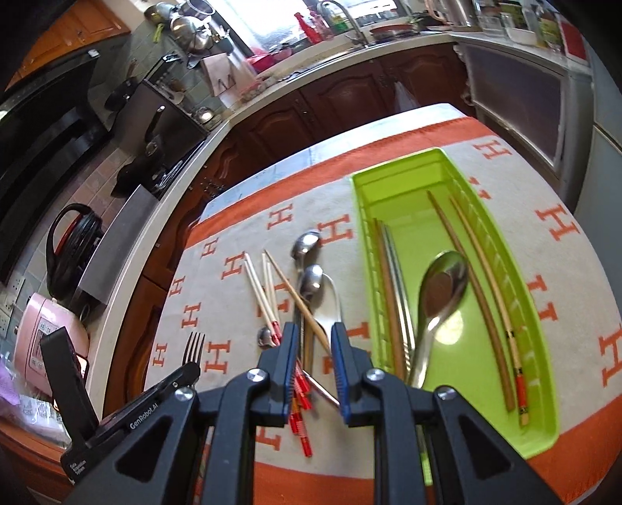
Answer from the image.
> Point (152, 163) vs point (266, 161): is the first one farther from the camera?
No
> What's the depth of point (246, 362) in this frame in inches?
9.9 in
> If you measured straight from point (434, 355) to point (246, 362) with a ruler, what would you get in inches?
7.8 in
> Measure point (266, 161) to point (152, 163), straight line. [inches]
22.0 in
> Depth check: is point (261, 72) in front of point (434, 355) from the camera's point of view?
No
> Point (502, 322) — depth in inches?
5.5 in
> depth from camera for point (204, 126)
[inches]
37.8 in
